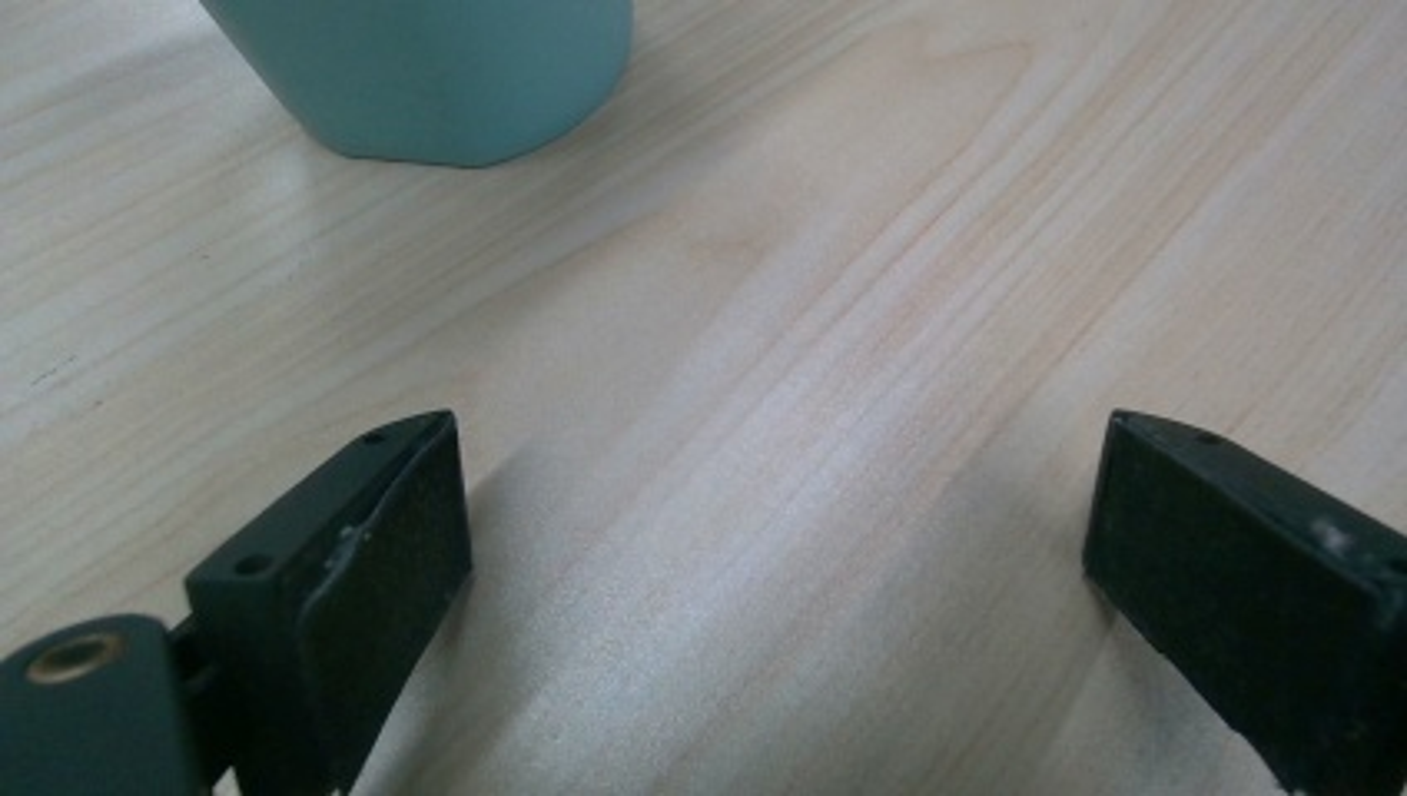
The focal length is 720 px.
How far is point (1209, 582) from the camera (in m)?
0.071
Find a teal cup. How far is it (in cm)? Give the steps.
Position in the image: (426, 81)
Opposite edges: (267, 82), (615, 82)
Span in pixels = 615 − 267 = 348 px
Physical span ≈ 6.2 cm
Depth = focal length × physical span / span in pixels = 720 × 6.2 / 348 = 12.8 cm
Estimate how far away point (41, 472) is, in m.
0.109
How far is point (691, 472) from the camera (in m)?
0.109
